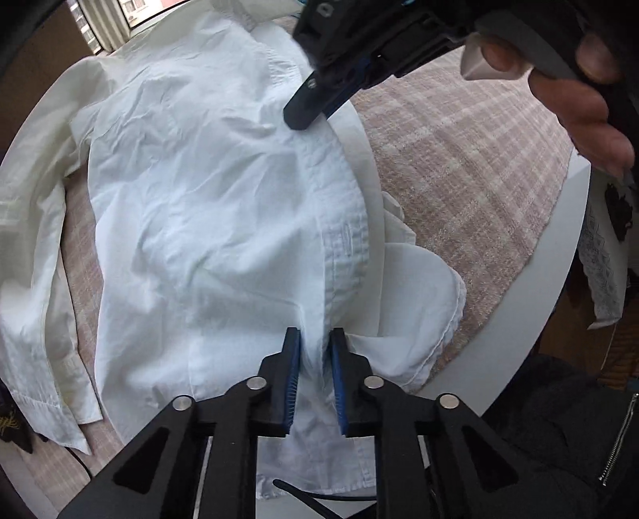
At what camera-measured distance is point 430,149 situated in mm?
174

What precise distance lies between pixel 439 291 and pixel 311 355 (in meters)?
0.078

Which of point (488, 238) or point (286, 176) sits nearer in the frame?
point (286, 176)

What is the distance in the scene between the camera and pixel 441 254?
6.25 inches

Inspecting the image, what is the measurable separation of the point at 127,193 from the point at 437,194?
229 millimetres

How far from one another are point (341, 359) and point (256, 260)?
60mm

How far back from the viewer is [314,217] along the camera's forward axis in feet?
0.377

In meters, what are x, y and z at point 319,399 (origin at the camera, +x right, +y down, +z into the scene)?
(0.002, 0.065, 0.112)

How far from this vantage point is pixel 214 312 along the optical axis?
11.9 cm

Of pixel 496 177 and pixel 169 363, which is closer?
pixel 169 363

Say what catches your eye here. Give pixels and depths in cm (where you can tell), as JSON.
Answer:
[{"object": "black jacket", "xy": [559, 439]}, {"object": "pink checked tablecloth", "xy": [459, 168], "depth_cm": 17.3}, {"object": "white shirt", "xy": [200, 200], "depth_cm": 12.6}]

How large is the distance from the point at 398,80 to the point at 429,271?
8.07 inches

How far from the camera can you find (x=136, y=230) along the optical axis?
0.124 metres

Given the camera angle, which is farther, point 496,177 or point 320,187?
point 496,177

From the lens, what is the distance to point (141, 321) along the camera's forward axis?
0.374 ft

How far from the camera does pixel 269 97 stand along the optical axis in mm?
134

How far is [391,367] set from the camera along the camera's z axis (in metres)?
0.113

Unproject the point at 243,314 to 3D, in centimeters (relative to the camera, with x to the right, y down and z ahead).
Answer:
(-3.7, 2.3, 11.9)
